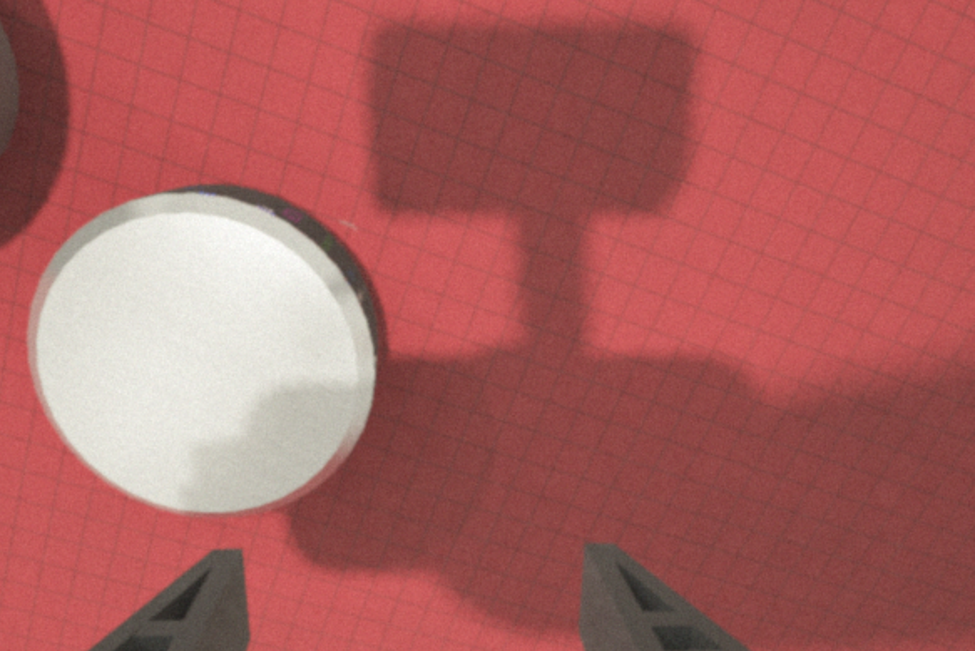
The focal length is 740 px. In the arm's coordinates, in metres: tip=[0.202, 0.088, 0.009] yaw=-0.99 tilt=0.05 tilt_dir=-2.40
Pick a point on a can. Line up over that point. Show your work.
Can: pixel (204, 350)
Spot straight below the gripper: (410, 377)
Gap right in the image ≈ -0.050 m
Gap up in the image ≈ 0.019 m
Image right, in the arm's axes = (cos(yaw), sin(yaw)) = (cos(-0.99), sin(-0.99)) = (0.549, -0.836)
Image up, in the arm's axes = (-sin(yaw), cos(yaw)) = (0.836, 0.549)
Move = gap right × image right + gap up × image up = -0.050 × (0.549, -0.836) + 0.019 × (0.836, 0.549) = (-0.012, 0.052) m
New position = tip + move = (0.202, 0.088) + (-0.012, 0.052) = (0.190, 0.140) m
Distance to move = √((-0.012)² + 0.052²) = 0.053 m
Lined up already (within 0.02 m)? 0.053 ≥ 0.02, so no
